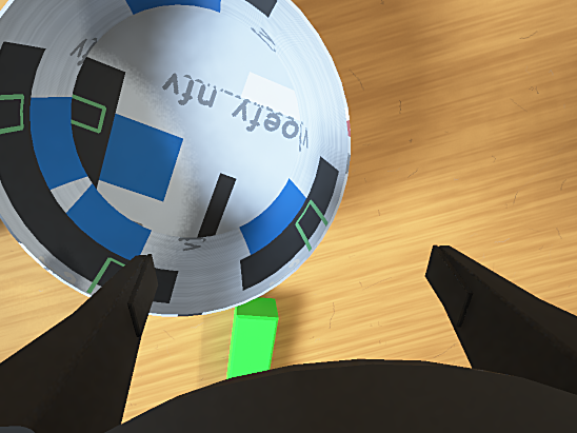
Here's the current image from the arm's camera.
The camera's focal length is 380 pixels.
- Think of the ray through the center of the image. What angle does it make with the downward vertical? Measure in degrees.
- 22 degrees
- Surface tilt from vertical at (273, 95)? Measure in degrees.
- 90 degrees
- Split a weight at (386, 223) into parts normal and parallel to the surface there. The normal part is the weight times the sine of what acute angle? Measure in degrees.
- 90 degrees
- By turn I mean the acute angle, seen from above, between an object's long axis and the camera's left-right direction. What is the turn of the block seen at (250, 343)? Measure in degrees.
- 81 degrees
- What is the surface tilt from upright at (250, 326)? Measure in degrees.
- 90 degrees
